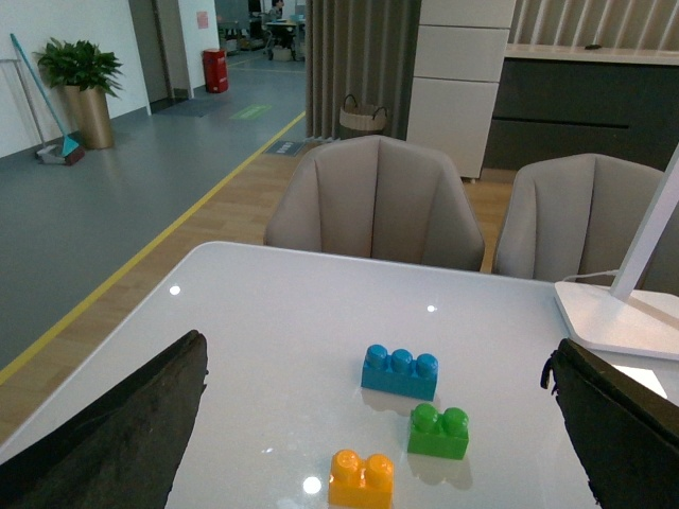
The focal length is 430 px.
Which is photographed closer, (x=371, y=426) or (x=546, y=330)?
(x=371, y=426)

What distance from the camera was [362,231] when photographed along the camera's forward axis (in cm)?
93.4

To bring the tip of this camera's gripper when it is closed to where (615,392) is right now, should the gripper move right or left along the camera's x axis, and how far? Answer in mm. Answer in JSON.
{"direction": "right", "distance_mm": 43}

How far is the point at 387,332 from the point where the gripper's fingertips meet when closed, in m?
0.57

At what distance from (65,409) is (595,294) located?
82.5 centimetres

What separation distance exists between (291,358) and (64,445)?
0.55 metres

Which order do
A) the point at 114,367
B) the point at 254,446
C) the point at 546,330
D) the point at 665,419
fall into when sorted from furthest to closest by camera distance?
the point at 546,330, the point at 114,367, the point at 254,446, the point at 665,419

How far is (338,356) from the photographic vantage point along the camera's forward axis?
1.996ft

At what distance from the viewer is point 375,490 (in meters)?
0.40

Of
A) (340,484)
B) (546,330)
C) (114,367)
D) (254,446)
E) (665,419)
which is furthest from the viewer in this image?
(546,330)

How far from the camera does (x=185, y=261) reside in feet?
2.75

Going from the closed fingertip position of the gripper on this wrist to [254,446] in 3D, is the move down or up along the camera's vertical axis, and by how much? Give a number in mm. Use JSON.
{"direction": "down", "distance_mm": 191}

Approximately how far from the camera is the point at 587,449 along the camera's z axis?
8.6 centimetres

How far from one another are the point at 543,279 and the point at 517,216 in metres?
0.15

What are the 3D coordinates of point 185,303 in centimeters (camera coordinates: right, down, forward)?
(-26.0, 7.4, 71.7)

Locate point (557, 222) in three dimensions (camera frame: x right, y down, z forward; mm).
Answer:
(452, -78, 869)

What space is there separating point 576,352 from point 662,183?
2.267 feet

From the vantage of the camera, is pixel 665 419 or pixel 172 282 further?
pixel 172 282

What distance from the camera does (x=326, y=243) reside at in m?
0.95

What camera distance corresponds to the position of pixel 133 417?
71mm

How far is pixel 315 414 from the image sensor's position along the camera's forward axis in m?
0.52

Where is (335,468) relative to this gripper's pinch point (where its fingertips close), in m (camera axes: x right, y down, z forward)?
(-0.011, 0.175, 0.296)

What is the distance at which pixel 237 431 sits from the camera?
1.629ft

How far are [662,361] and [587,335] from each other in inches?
4.45

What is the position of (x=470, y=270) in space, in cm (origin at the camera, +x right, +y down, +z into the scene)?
(27.5, 2.3, 88.0)

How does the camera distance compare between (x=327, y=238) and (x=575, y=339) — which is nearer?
(x=575, y=339)
